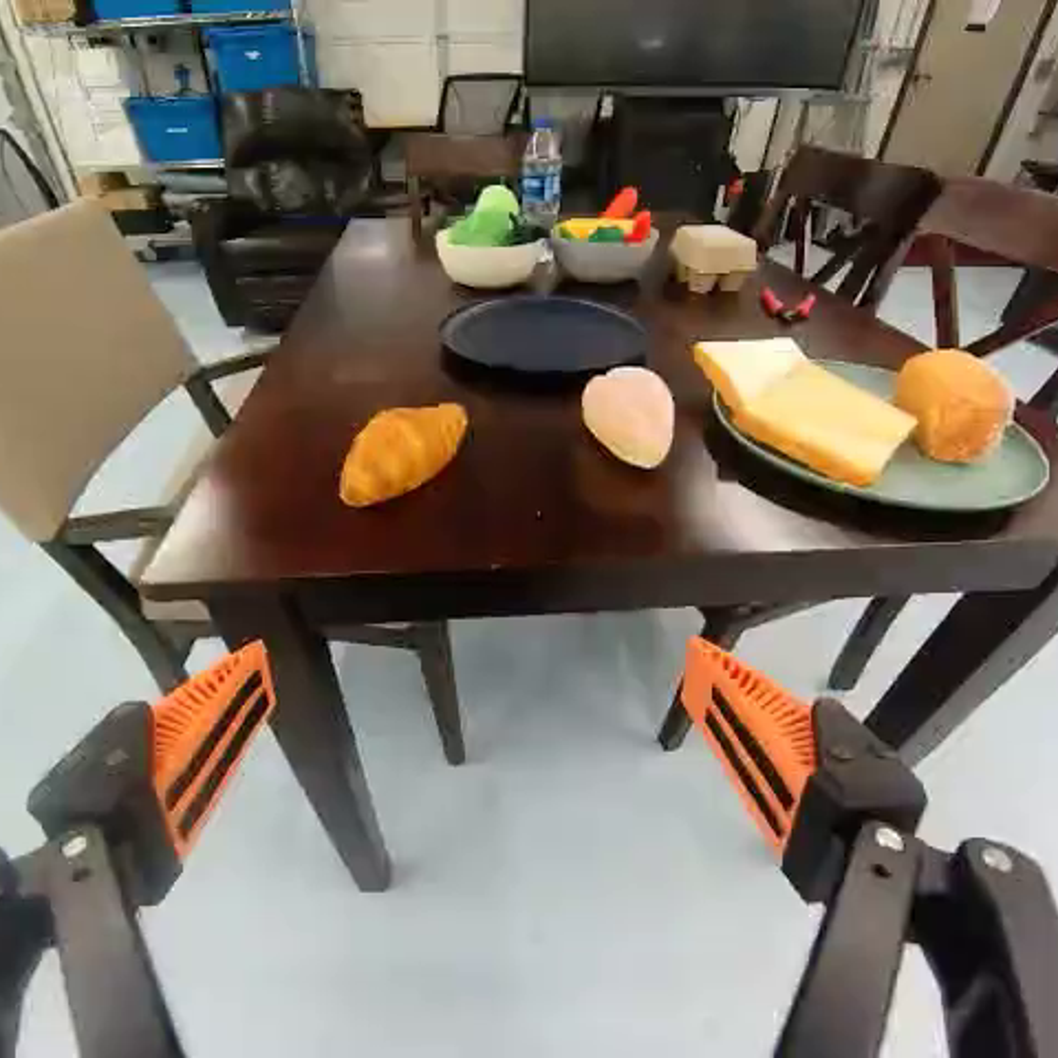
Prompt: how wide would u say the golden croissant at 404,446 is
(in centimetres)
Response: Just about 6.5 cm.

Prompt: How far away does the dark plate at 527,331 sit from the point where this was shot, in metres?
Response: 0.662 m, roughly.

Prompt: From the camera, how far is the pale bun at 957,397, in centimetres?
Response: That's 41.3 cm.

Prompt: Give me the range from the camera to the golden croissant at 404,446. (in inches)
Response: It's about 15.6 in away.

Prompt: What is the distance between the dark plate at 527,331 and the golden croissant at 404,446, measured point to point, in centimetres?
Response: Close to 35.2 cm.

